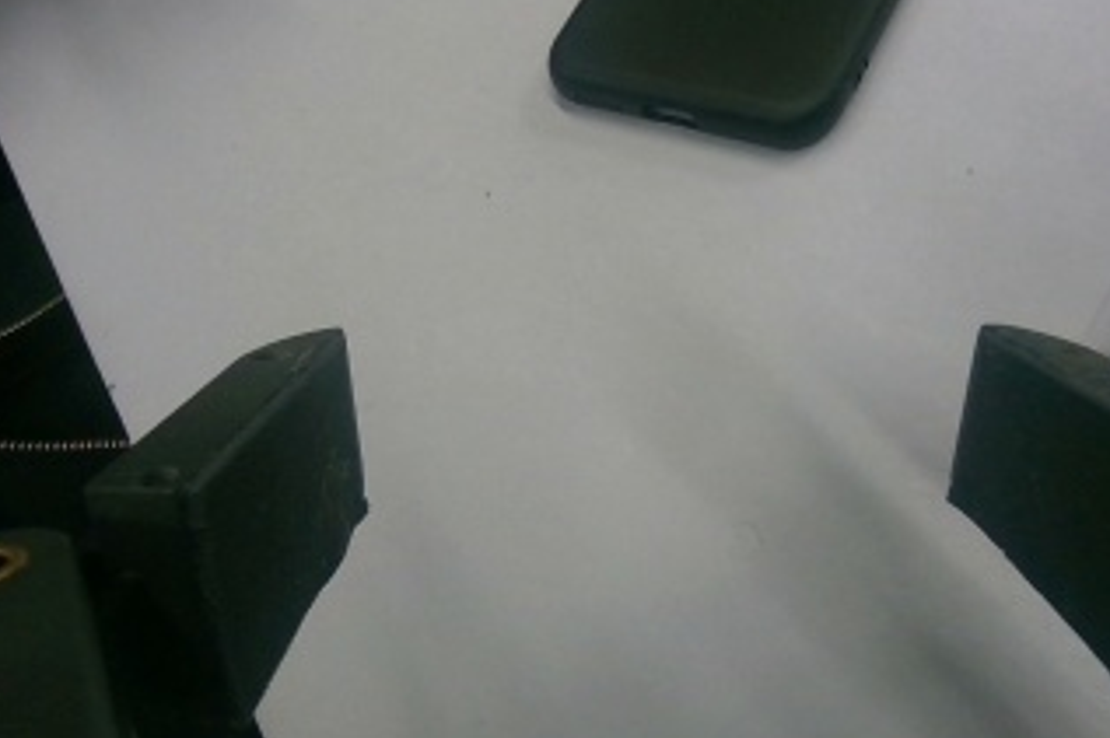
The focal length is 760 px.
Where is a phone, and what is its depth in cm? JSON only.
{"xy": [723, 50], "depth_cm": 17.7}
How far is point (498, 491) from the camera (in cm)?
16.1
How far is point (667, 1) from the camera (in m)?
0.189
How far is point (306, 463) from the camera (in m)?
0.084
